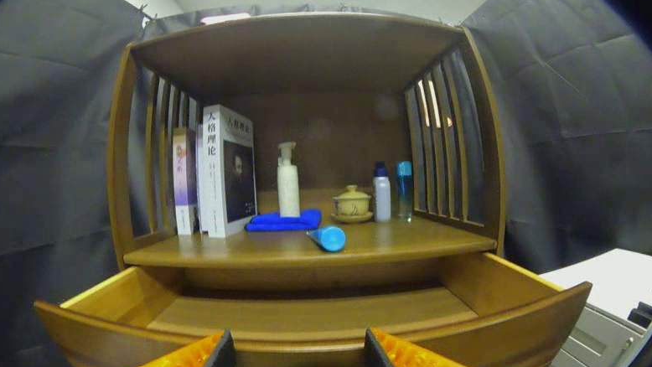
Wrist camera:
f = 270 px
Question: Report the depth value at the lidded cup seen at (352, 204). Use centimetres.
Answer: That's 54.7 centimetres.

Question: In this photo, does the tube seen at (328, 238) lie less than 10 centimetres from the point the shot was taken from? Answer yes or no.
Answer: No

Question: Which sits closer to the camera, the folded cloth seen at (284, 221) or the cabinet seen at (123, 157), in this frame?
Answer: The cabinet is the nearer one.

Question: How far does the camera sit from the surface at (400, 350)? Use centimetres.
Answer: 10.9 centimetres.

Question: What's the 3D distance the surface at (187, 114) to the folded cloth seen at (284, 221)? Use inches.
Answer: 13.9 inches or so.

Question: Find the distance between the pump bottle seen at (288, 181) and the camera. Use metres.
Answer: Roughly 0.566 metres from the viewpoint.

